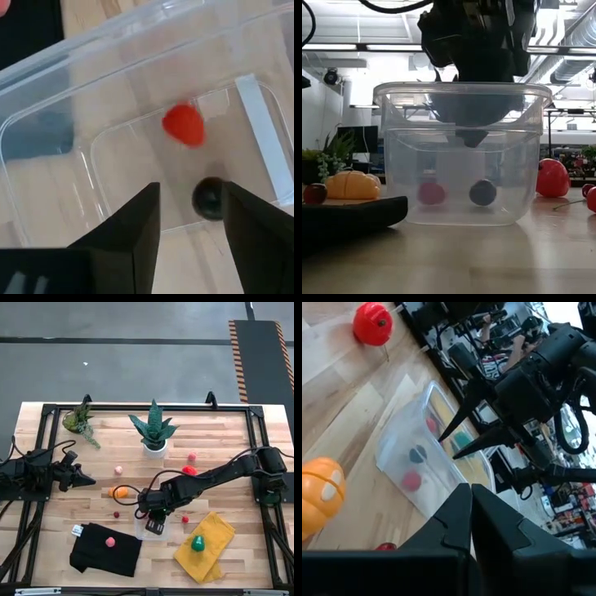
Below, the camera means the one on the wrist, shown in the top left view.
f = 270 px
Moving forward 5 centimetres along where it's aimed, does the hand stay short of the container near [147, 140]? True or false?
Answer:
true
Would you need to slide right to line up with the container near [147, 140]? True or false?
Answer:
false
